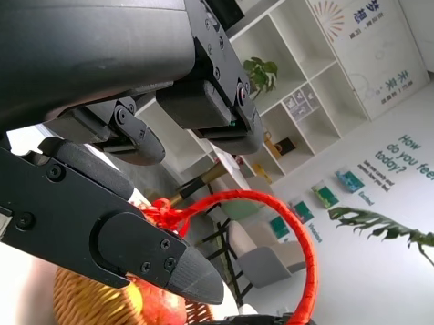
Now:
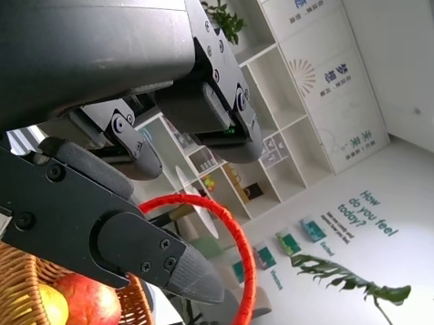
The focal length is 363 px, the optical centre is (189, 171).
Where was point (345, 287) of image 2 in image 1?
[387, 236]
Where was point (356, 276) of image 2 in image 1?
[398, 224]
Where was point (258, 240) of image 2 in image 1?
[294, 195]
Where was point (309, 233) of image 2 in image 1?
[346, 184]
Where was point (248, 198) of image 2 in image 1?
[280, 153]
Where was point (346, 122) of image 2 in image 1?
[379, 64]
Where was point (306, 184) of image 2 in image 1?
[340, 134]
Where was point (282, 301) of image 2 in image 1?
[322, 254]
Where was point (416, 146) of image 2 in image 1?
out of view
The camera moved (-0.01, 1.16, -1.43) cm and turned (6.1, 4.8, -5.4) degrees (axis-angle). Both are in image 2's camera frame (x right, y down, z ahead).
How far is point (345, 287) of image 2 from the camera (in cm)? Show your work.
Match in image 1: (387, 236)
Lens distortion: small
Without the rotation = (387, 236) rotated by (-6.1, -4.8, 5.4) degrees = (345, 290)
Parallax in y = 290 − 287 = 3 px, too small to triangulate
Estimated depth ≈ 178.2 cm
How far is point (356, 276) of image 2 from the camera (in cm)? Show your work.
Match in image 1: (398, 224)
Lens distortion: small
Without the rotation = (398, 224) rotated by (-6.1, -4.8, 5.4) degrees = (356, 279)
Parallax in y = 279 − 276 = 3 px, too small to triangulate
Estimated depth ≈ 182.7 cm
